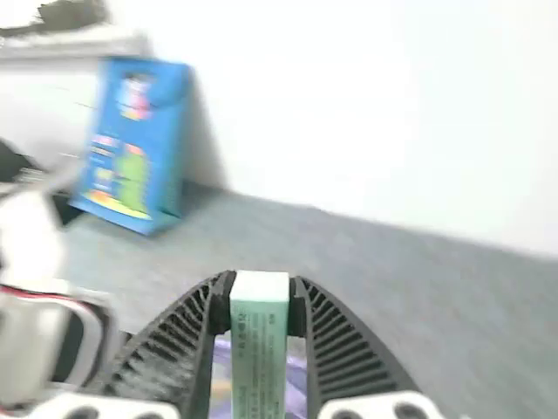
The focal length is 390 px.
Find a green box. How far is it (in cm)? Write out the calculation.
Position in the image: (256, 350)
Edge pixels: (231, 344), (286, 344)
Size in pixels = 286 - 231 = 55 px
Physical size ≈ 1.7 cm
Distance = focal length * physical size / size in pixels = 390 * 1.7 / 55 = 12.1 cm
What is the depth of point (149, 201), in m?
0.65
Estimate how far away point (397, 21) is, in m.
0.42
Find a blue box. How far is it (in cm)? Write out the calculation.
Position in the image: (135, 144)
Edge pixels: (121, 225), (162, 61)
Size in pixels = sqrt((162 - 121)^2 + (225 - 61)^2) = 169 px
Physical size ≈ 27.6 cm
Distance = focal length * physical size / size in pixels = 390 * 27.6 / 169 = 63.7 cm
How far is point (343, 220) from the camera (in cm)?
56.6
